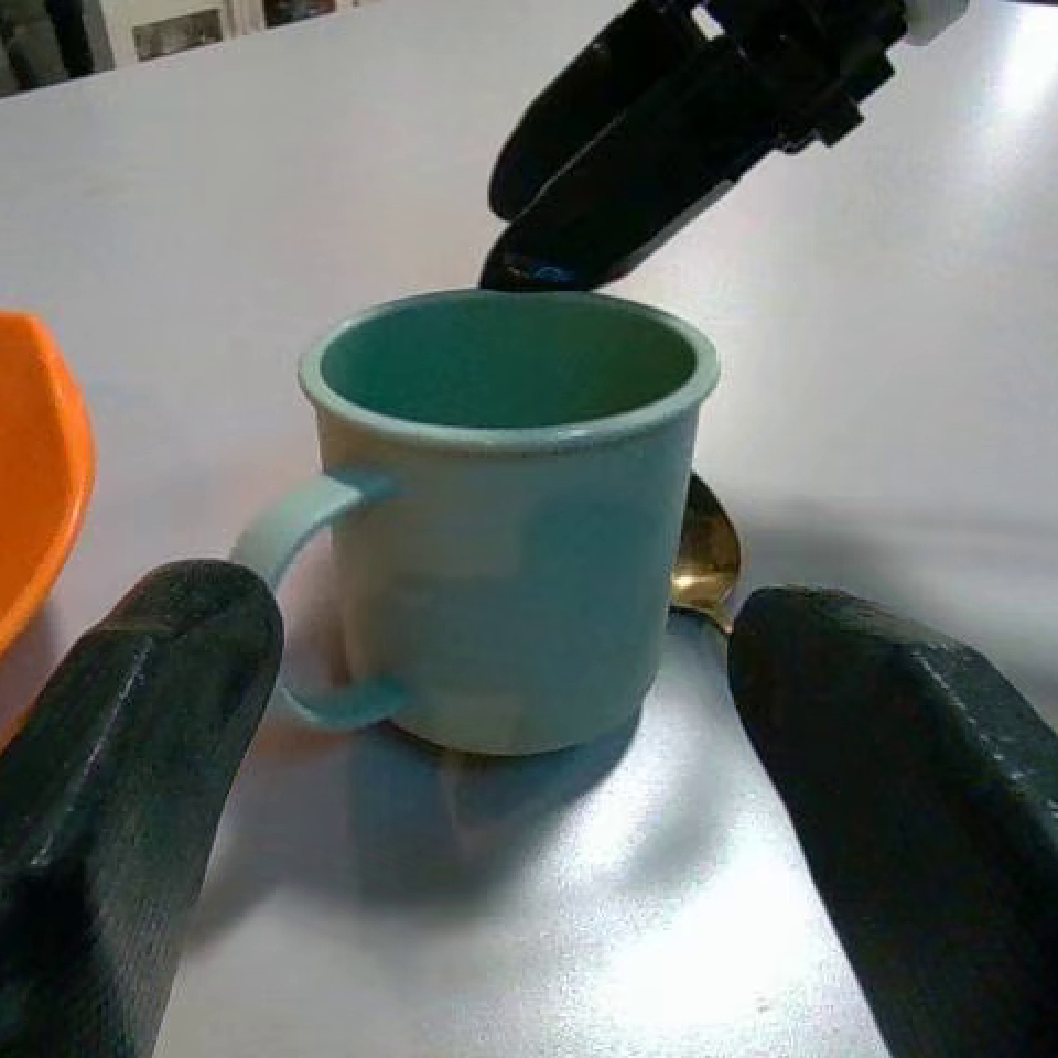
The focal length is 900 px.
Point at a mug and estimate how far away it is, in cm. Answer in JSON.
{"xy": [505, 519], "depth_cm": 16.2}
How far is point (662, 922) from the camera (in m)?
0.171
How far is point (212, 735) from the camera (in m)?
0.081
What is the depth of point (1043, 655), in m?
0.222
